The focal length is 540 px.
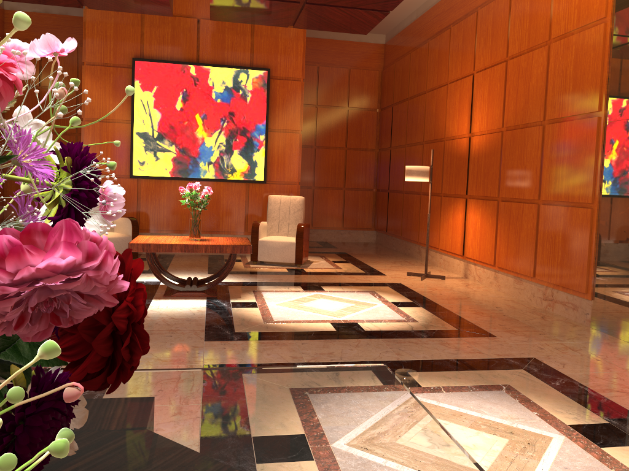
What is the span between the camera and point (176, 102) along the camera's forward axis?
26.3ft

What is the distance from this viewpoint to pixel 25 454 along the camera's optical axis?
0.35 metres

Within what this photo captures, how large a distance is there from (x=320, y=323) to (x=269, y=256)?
3.06m

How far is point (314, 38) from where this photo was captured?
34.8ft

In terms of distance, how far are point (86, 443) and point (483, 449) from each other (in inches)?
81.8

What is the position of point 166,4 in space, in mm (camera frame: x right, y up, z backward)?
(-1820, 2570, -6678)

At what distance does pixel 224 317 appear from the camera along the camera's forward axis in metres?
4.62

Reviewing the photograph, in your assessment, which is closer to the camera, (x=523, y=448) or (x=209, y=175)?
(x=523, y=448)

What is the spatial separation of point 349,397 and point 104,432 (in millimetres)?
464

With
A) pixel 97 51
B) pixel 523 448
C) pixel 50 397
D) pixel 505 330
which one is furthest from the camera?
pixel 97 51

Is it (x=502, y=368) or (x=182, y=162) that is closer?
(x=502, y=368)

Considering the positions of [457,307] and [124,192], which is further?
[457,307]

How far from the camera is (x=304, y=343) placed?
397cm

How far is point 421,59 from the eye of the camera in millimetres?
8812

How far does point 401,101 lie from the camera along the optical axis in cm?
974

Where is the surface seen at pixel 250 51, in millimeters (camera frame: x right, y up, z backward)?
(-969, 2458, -8219)

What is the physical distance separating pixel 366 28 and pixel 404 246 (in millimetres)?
3831

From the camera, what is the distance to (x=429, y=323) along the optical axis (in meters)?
4.69

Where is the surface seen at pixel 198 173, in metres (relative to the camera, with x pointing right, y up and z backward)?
(-1.74, 0.61, -8.13)

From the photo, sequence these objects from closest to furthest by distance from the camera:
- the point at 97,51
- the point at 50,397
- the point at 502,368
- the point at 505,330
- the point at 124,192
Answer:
the point at 50,397 < the point at 124,192 < the point at 502,368 < the point at 505,330 < the point at 97,51

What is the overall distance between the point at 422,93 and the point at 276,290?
456cm

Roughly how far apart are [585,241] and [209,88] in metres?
5.55

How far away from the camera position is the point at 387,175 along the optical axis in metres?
10.3
